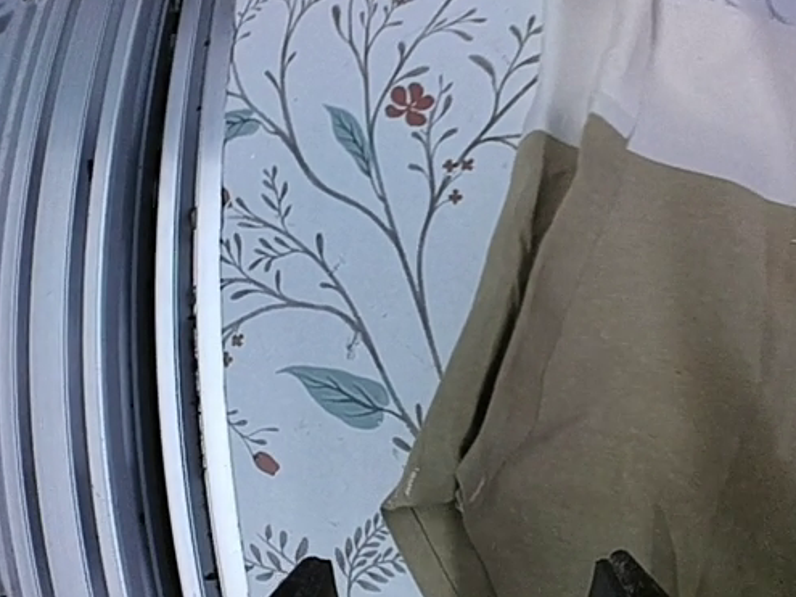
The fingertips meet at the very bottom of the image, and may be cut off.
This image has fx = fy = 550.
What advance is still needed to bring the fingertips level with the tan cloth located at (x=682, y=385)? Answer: 0.058 meters or so.
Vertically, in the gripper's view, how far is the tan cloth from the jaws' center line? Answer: The tan cloth is 0.004 meters up.
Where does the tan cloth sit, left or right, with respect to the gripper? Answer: Right.
